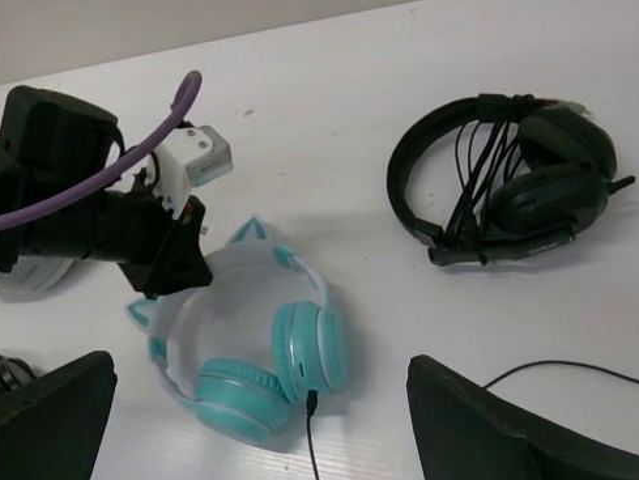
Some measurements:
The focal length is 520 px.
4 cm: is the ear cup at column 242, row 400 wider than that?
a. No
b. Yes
b
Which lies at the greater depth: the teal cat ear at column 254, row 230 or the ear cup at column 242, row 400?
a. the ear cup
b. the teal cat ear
b
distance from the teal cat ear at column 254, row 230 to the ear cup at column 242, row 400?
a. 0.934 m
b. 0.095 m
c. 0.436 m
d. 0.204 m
d
